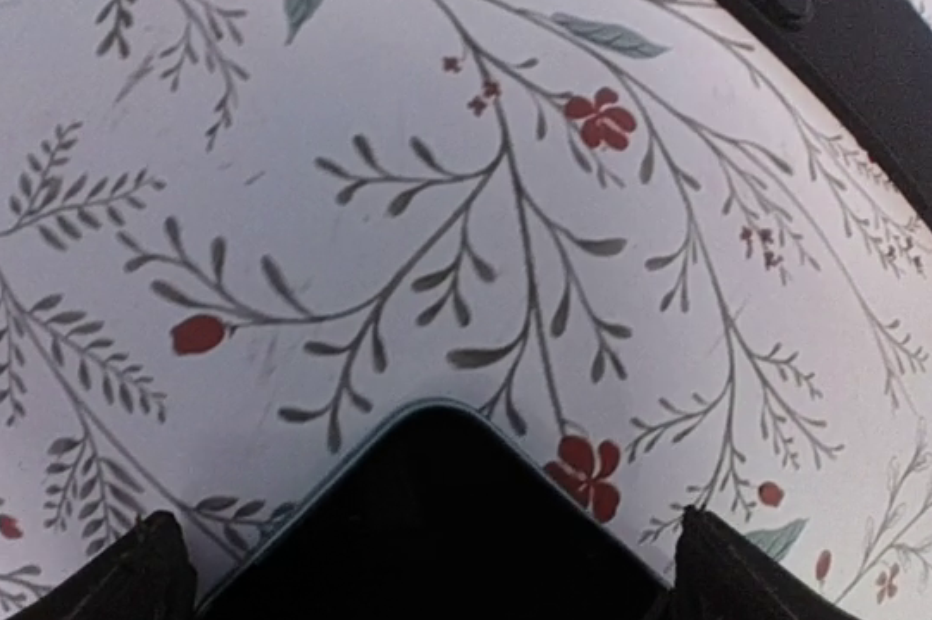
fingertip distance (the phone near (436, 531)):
0.005 m
